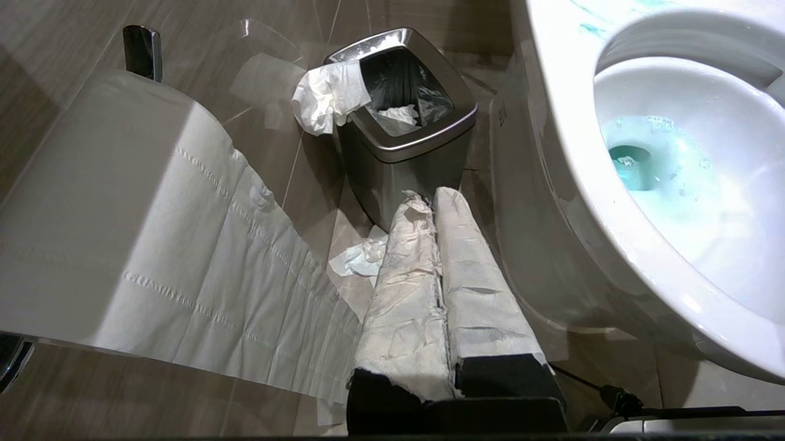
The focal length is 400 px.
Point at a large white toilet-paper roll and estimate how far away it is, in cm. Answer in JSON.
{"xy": [122, 214], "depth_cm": 14.3}
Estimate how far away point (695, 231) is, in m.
0.515
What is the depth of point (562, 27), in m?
0.472
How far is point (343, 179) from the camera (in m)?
0.895
